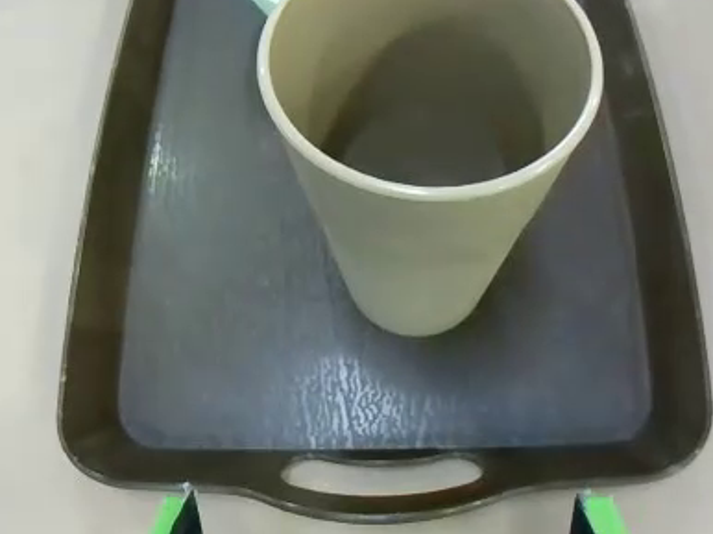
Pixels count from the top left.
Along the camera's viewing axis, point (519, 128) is 9.0 inches out.
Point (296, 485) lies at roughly 11.1 inches from the camera.
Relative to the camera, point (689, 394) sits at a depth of 10.3 inches.
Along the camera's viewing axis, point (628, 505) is 10.6 inches out.
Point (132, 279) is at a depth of 12.7 inches.
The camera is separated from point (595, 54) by 6.3 inches.
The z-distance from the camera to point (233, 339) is 12.1 inches.
